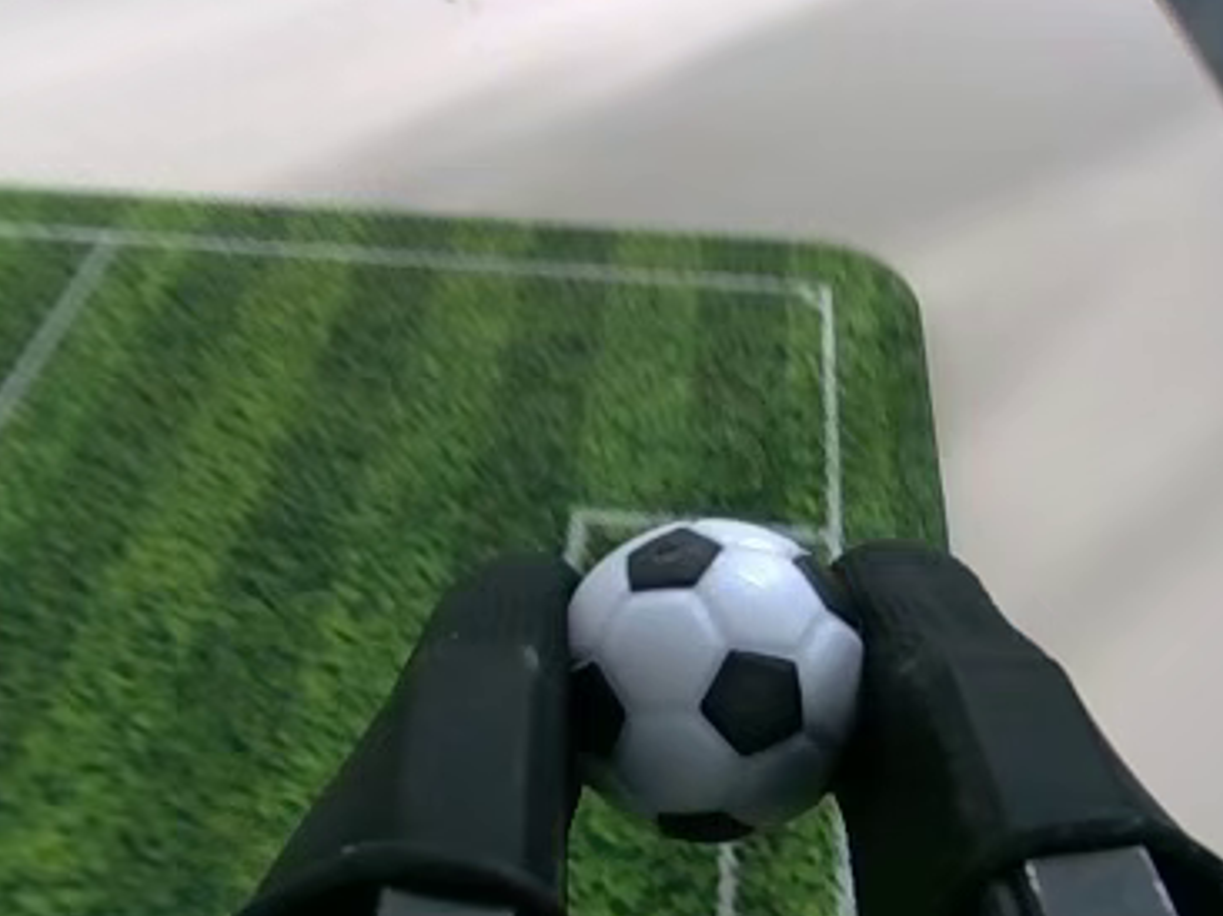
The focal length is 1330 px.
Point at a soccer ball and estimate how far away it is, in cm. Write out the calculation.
Position in the image: (713, 640)
Opposite edges: (716, 519), (716, 840)
Size in pixels = 840 − 519 = 321 px
True size ≈ 2.2 cm
Distance from the camera = focal length × true size / size in pixels = 1330 × 2.2 / 321 = 9.1 cm
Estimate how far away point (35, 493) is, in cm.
16.6
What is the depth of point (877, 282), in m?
0.191
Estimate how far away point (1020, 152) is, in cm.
21.9
